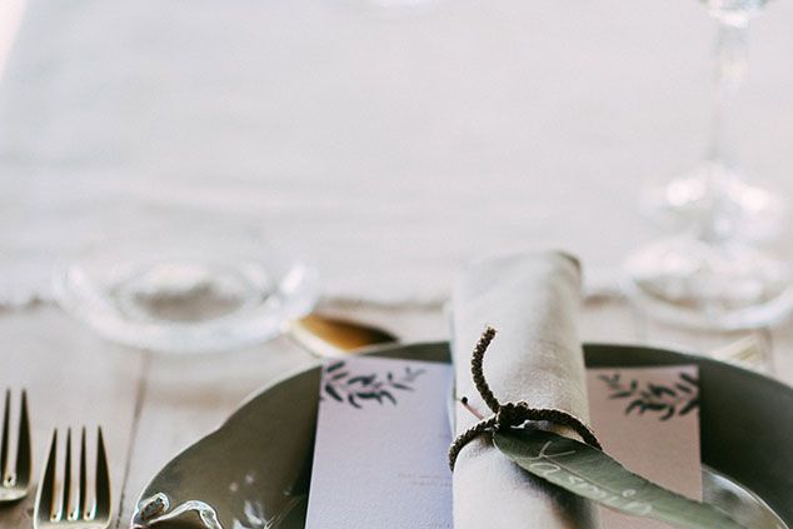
how long the clear glass bowl is?
(a) 0.280 m (b) 0.131 m (c) 0.599 m
=> b
Which one is deeper in the image, the clear glass bowl or the rolled napkin located at (517,508)?
(a) the clear glass bowl (b) the rolled napkin
=> a
